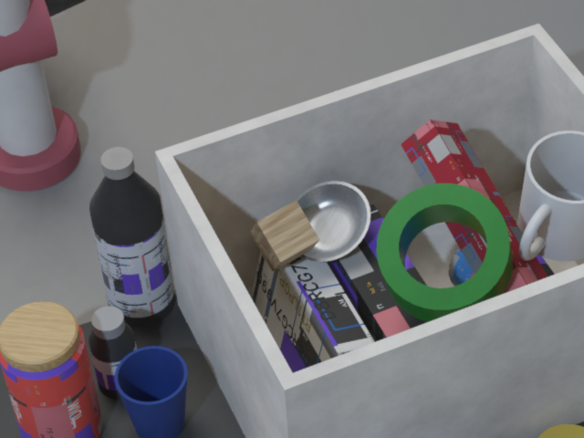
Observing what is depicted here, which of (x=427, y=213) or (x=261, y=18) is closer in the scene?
(x=427, y=213)

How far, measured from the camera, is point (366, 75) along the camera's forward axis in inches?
74.25

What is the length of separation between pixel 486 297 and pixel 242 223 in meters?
0.30

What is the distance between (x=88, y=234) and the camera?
1.74m

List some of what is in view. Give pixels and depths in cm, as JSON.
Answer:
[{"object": "cube", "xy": [284, 235], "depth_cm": 150.6}]

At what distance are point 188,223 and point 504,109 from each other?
37.3 centimetres

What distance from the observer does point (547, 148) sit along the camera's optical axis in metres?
1.47

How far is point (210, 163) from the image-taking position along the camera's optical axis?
1525 millimetres

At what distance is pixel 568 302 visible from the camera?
1395 millimetres

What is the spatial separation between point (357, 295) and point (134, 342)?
0.708ft

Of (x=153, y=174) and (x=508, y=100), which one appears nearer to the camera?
(x=508, y=100)

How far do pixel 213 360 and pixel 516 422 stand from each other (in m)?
0.29

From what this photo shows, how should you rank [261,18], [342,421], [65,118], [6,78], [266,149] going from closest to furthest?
[342,421], [266,149], [6,78], [65,118], [261,18]

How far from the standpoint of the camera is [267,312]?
1.61 metres

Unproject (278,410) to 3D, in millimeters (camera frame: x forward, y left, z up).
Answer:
(1360, 11, -159)

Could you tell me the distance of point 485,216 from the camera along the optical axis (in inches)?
55.56

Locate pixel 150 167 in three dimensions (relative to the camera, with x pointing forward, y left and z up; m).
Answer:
(1.801, 0.156, 0.057)

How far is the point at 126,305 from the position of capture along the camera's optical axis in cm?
162.4
